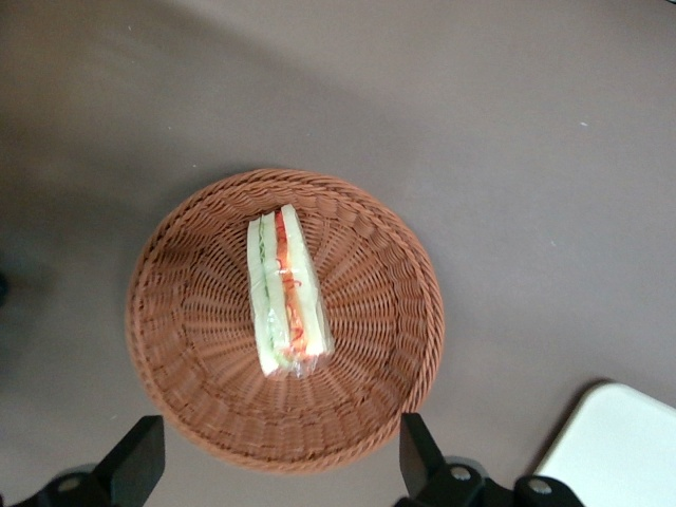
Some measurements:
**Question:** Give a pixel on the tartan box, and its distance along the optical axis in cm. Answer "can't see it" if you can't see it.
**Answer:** can't see it

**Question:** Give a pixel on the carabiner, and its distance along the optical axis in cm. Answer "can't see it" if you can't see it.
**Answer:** can't see it

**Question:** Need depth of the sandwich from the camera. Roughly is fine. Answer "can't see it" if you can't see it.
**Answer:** about 32 centimeters

